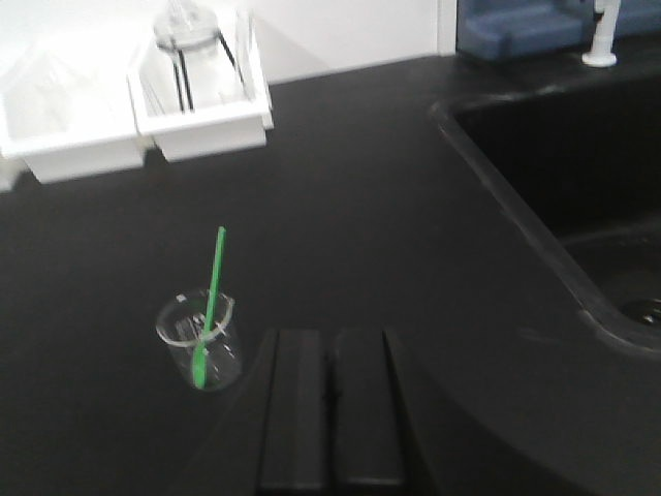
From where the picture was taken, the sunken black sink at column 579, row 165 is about 756 mm away.
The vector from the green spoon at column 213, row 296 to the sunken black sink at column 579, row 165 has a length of 621 mm.
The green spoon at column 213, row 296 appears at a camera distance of 349 mm.
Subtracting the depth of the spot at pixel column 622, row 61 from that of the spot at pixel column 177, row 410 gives -373 mm.
